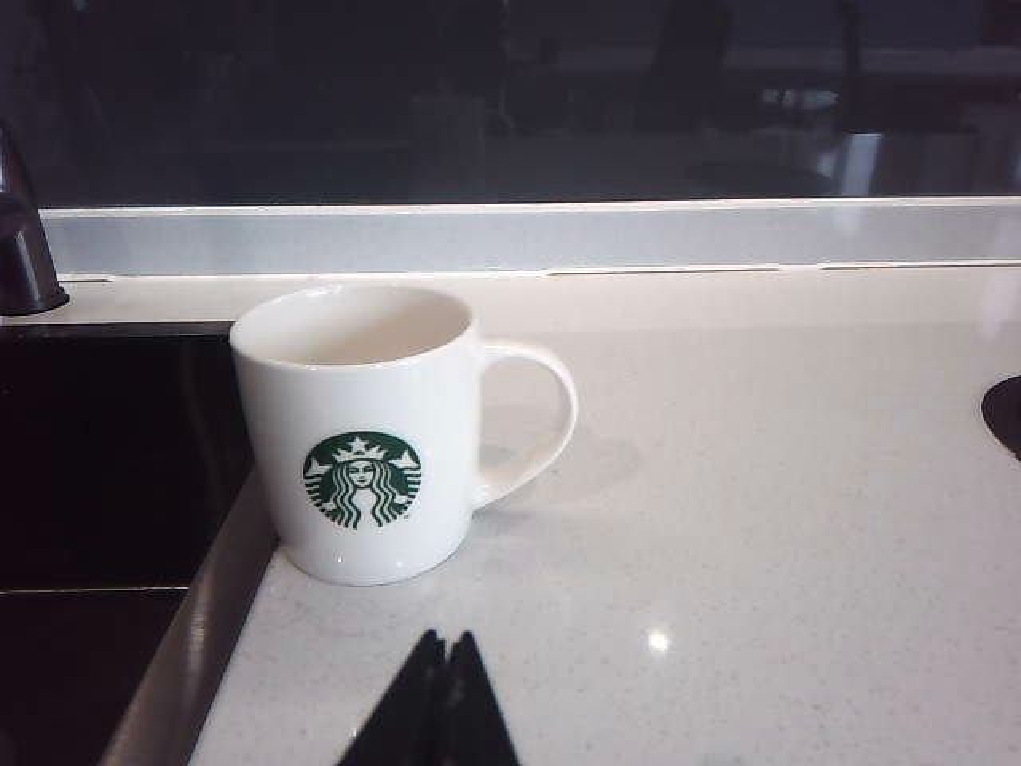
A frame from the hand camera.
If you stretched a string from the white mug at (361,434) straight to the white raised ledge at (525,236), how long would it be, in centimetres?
37.2 centimetres
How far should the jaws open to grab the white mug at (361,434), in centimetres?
11.9 centimetres
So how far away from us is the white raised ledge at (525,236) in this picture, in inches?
22.9 inches
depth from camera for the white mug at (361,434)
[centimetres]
23.8 centimetres
